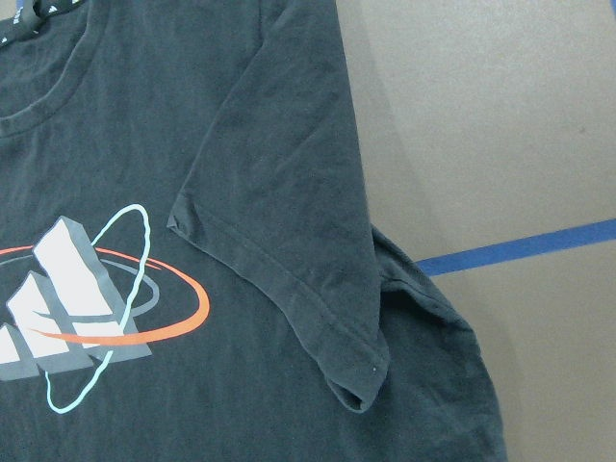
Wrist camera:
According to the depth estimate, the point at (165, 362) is 298 millimetres from the camera.
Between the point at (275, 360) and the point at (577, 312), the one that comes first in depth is the point at (577, 312).
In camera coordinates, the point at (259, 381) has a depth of 274 millimetres.
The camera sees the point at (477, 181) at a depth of 242 millimetres.
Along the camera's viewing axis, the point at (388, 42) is 263 millimetres out.
